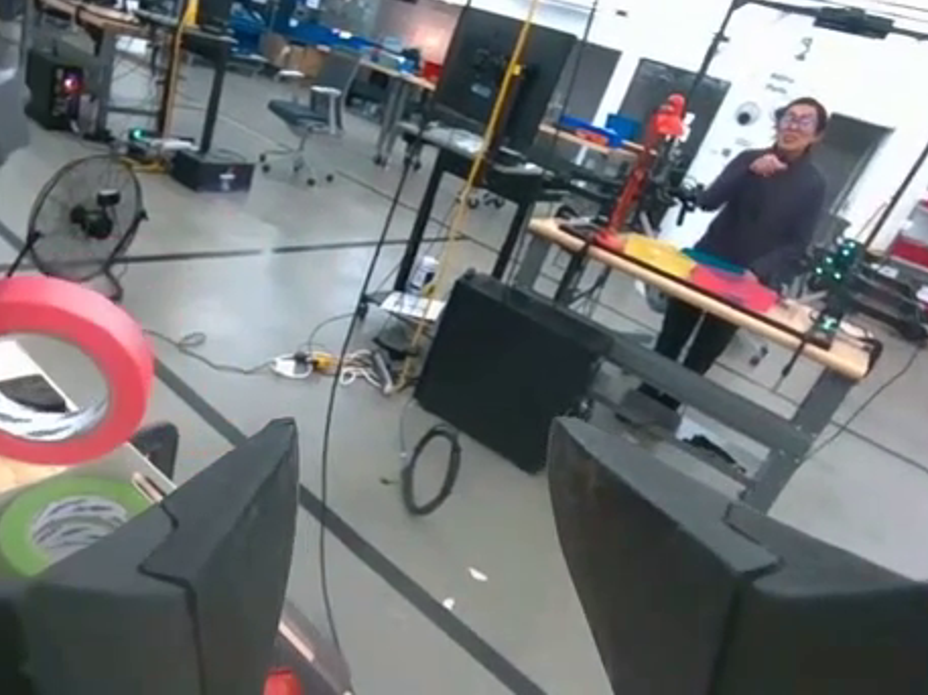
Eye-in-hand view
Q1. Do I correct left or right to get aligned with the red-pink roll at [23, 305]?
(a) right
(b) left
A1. (b)

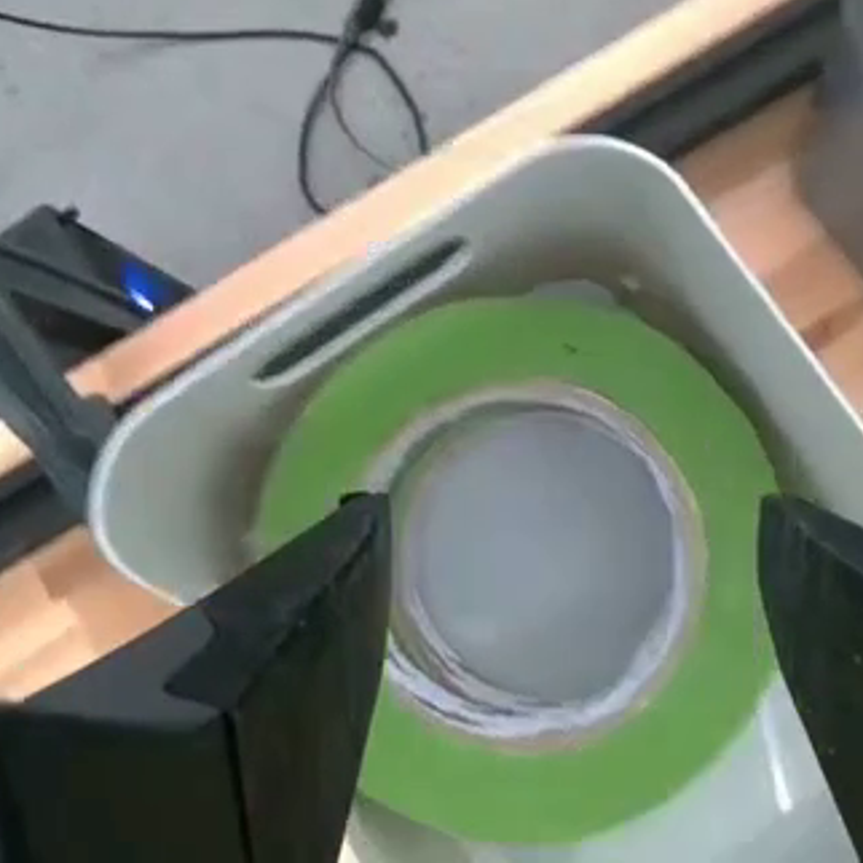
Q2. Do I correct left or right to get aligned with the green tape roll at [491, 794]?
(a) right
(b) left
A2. (b)

